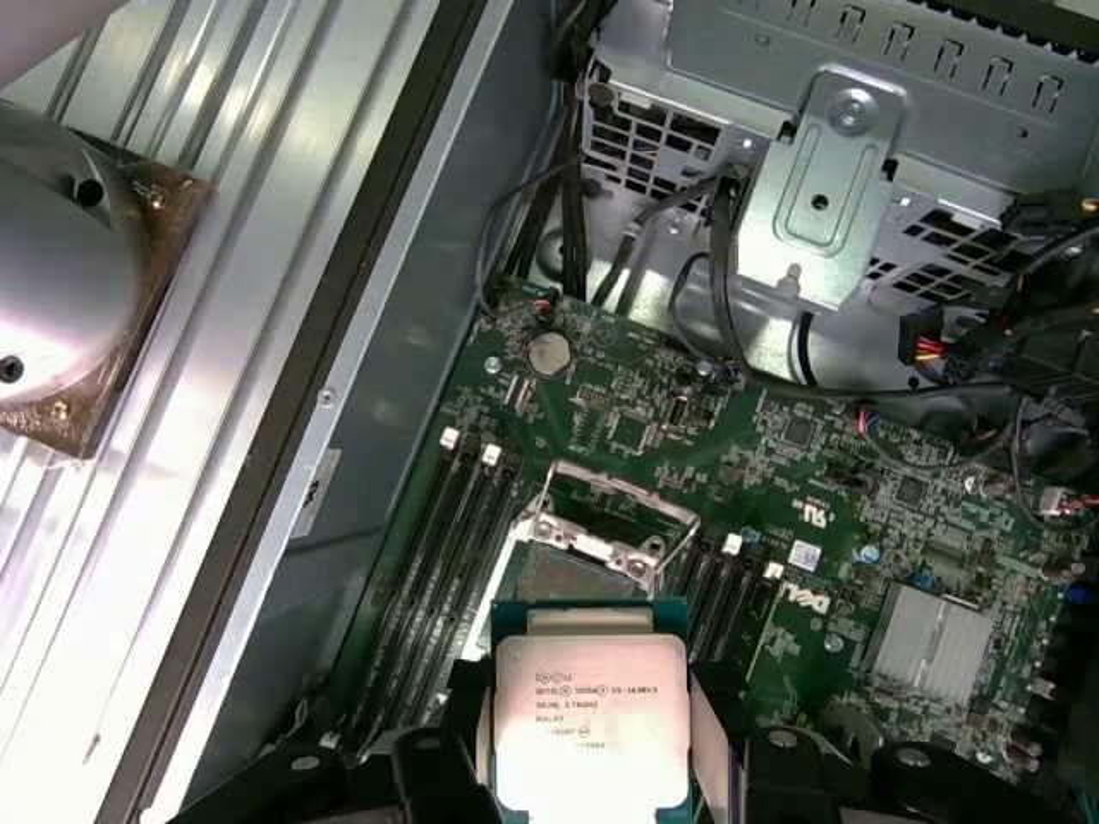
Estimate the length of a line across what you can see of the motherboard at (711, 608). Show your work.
Physical span ~ 30.7 cm
Endpoints: (403, 498), (1031, 724)
Apparent span = sqrt((1031 - 403)**2 + (724 - 498)**2) = 667 px
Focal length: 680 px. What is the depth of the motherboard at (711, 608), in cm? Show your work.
Distance from the camera = focal length * physical span / apparent span = 680 * 30.7 / 667 = 31.3 cm
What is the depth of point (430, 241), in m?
0.223
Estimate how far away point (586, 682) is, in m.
0.141
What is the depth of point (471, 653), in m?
0.313
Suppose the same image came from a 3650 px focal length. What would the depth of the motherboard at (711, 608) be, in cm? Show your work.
Distance from the camera = focal length * physical span / apparent span = 3650 * 30.7 / 667 = 168.0 cm
